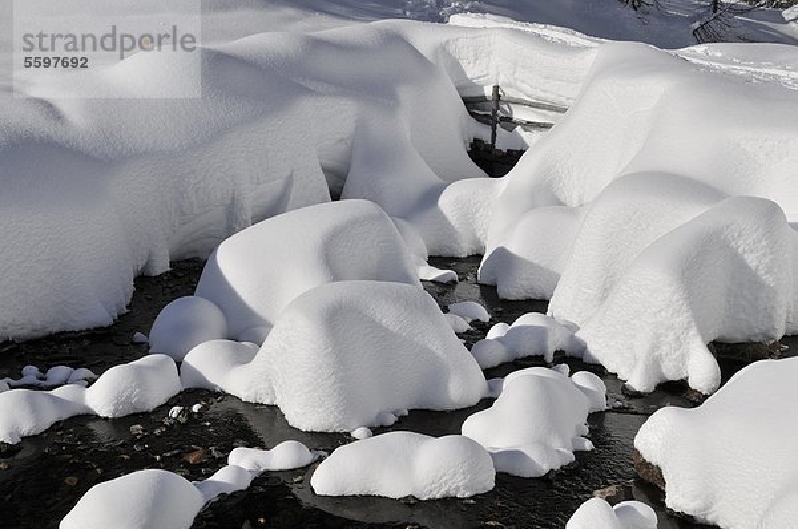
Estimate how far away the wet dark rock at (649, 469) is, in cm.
674.6
